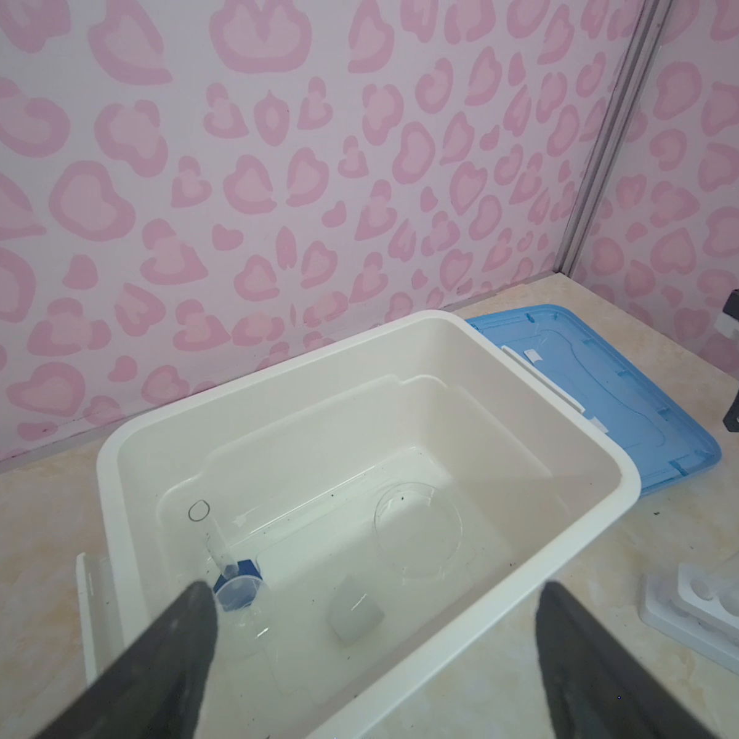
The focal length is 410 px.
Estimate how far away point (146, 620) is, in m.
0.210
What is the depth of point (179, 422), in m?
0.316
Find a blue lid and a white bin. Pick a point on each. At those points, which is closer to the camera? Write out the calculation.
Blue lid: pixel (672, 448), depth ≈ 52.1 cm
White bin: pixel (409, 404), depth ≈ 46.3 cm
Depths: 46.3 < 52.1
Closer to the camera: white bin
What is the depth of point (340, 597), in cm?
38.5
